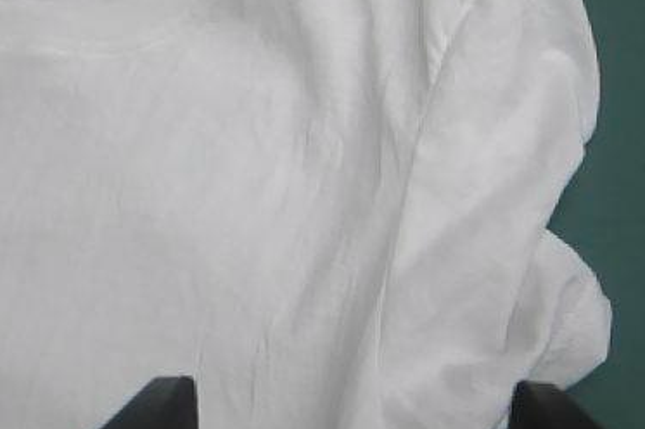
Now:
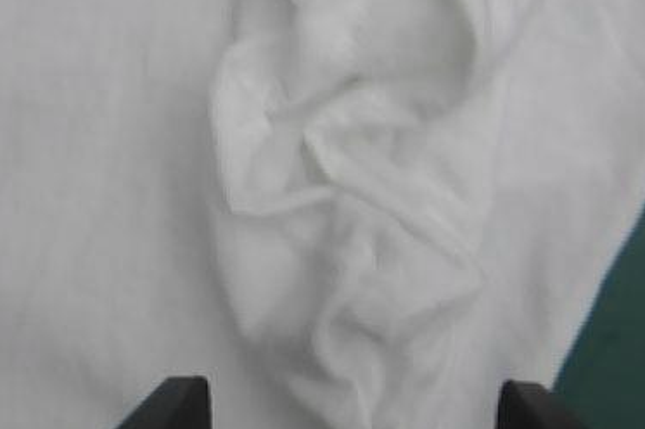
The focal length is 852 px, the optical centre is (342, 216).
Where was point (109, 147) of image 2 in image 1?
[95, 261]
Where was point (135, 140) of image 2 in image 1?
[113, 255]
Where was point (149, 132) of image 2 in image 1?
[123, 249]
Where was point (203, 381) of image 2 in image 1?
on the gripper
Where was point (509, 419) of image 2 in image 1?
on the gripper
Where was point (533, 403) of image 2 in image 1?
on the gripper
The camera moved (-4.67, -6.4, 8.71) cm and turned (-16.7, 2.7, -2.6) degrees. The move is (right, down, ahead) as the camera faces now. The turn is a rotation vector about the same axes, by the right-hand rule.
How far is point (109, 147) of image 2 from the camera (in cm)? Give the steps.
In image 1: (95, 261)
Lens distortion: small
With the camera's turn undone = (95, 261) rotated by (16.7, -2.7, 2.6) degrees = (46, -6)
Parallax in y = -6 - 147 = -153 px
Pixels from centre = -6 - 216 = -222 px
Depth = (focal length * move down - pixels from centre * move ahead) / parallax = (852 * (-6.4) - (-222) * 8.71) / (-153) = (-5452.8 - (-1933.62)) / (-153) = -3519.18 / (-153) = 23.0 cm
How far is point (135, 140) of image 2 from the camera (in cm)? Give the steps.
In image 1: (113, 255)
Lens distortion: small
With the camera's turn undone = (113, 255) rotated by (16.7, -2.7, 2.6) degrees = (65, -11)
Parallax in y = -11 - 140 = -151 px
Pixels from centre = -11 - 216 = -227 px
Depth = (focal length * move down - pixels from centre * move ahead) / parallax = (852 * (-6.4) - (-227) * 8.71) / (-151) = (-5452.8 - (-1977.17)) / (-151) = -3475.63 / (-151) = 23.0 cm
